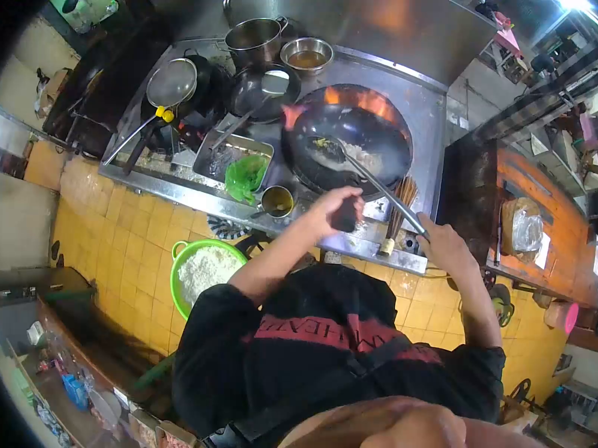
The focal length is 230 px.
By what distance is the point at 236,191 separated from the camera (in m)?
0.664

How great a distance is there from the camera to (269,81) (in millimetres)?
757

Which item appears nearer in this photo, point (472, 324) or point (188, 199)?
point (472, 324)

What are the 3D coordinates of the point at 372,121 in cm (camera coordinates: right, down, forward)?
(24.5, -35.6, 71.1)

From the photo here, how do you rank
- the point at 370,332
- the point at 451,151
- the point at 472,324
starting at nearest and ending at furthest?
the point at 370,332
the point at 472,324
the point at 451,151

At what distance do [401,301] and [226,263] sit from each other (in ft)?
3.656

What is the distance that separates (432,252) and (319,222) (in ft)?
0.718

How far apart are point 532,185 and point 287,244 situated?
3.491ft

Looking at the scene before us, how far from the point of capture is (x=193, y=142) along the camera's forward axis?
2.377ft

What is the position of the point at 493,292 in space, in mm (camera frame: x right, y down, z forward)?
(1374, 496, 1160)

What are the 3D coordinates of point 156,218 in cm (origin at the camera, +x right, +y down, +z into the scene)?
(-101.0, -3.9, 140.9)

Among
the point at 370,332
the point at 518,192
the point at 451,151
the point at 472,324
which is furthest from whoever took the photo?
the point at 451,151

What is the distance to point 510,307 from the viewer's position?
1.078m

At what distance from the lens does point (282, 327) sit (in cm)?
28.1

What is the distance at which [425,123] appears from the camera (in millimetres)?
772

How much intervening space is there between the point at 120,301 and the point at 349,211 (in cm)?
194.3

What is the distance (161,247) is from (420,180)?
1.582 metres

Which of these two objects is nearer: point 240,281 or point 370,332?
point 370,332

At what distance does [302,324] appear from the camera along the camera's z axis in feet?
0.925

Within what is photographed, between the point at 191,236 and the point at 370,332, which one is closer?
the point at 370,332

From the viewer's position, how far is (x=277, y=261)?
16.23 inches

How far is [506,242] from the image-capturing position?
22.05 inches

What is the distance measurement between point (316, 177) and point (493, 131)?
2.489 feet
